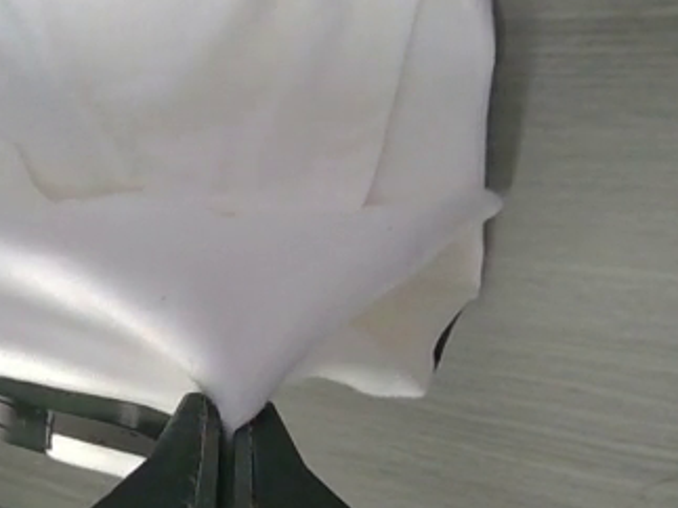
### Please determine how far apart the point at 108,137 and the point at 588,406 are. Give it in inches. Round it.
9 inches

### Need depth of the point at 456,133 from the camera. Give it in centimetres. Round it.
30 centimetres

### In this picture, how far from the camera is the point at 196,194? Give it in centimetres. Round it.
34 centimetres

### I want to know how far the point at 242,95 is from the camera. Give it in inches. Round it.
13 inches

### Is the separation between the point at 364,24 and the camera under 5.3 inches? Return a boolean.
false

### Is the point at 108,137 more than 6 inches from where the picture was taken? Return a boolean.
true

